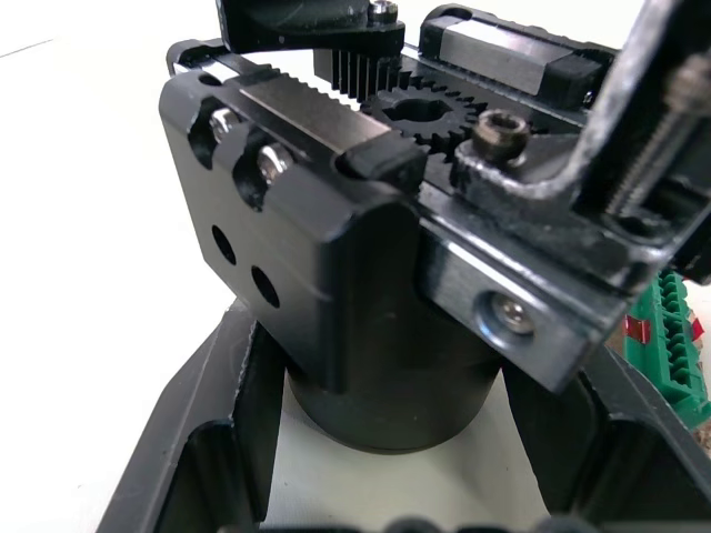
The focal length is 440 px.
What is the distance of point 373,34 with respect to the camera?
0.235 ft

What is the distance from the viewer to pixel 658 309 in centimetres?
9.7

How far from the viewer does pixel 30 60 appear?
0.673ft

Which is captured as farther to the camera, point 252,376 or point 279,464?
point 279,464

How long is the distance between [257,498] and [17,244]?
100 mm

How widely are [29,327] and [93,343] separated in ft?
0.054

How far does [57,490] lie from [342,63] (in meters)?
0.091

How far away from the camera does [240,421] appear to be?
5.9cm

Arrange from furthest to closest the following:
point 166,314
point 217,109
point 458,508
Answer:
point 166,314 > point 458,508 > point 217,109

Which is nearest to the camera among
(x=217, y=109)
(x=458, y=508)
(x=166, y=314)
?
(x=217, y=109)

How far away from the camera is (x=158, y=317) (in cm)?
10.4

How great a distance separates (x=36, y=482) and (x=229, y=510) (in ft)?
0.134

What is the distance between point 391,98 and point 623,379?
5.3cm

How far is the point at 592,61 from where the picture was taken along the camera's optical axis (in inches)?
2.45

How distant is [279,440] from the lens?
8.9 centimetres

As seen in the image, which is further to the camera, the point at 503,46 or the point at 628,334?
the point at 628,334

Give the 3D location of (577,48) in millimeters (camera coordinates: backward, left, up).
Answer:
(-64, -33, 32)

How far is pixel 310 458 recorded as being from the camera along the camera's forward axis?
0.087 meters

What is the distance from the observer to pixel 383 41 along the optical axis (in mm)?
71

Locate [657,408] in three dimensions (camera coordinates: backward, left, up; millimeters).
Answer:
(-60, -42, -20)

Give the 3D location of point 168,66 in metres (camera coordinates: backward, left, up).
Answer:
(-0.069, 0.029, 0.031)

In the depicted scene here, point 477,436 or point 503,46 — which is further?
point 477,436
